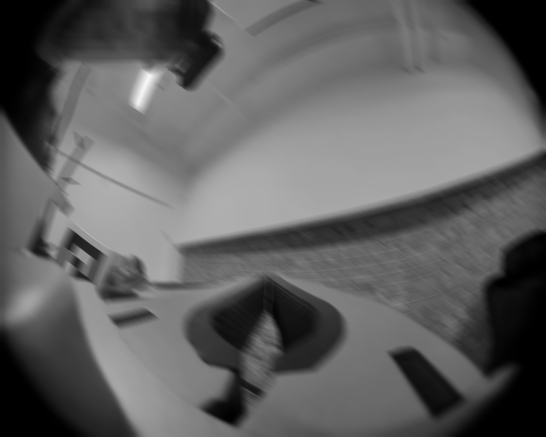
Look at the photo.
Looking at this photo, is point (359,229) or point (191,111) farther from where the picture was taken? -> The more distant is point (191,111).
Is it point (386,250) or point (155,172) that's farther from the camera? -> Point (155,172), I'd say.
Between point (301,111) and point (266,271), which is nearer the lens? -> Pretty sure it's point (266,271).
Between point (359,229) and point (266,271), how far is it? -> I'd say 685 mm.
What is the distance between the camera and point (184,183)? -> That's 2201 mm.
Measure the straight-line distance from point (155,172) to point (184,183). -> It's about 592 mm.
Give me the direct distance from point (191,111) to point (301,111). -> About 1570 mm apart.
